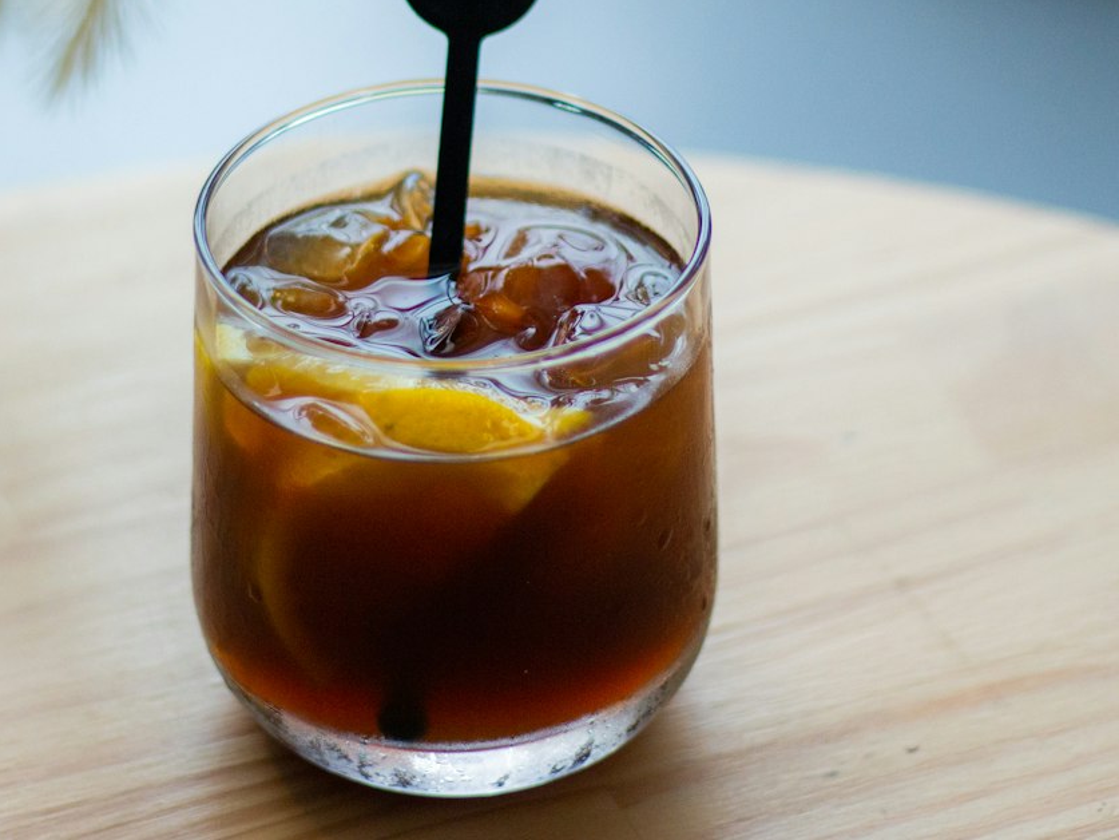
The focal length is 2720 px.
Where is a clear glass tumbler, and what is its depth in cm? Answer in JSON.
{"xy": [453, 537], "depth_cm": 40.7}
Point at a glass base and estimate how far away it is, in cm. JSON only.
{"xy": [472, 757], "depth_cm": 42.6}
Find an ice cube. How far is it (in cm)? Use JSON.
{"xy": [328, 245], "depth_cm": 45.9}
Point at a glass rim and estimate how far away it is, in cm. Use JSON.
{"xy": [449, 364], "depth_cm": 39.1}
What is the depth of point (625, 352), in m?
0.407
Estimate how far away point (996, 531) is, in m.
0.496
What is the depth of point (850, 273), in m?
0.564
